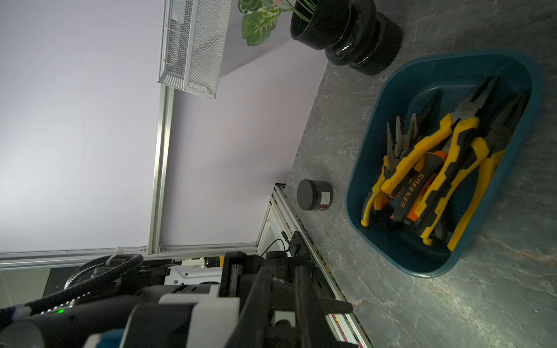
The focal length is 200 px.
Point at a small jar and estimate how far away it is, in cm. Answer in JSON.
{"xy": [314, 195], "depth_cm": 43.4}
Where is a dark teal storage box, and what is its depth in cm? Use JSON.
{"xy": [451, 73], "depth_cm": 24.9}
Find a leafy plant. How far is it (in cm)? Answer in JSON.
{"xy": [262, 22], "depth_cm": 32.7}
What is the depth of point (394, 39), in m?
0.330
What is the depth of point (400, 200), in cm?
24.9
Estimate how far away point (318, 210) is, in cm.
46.1
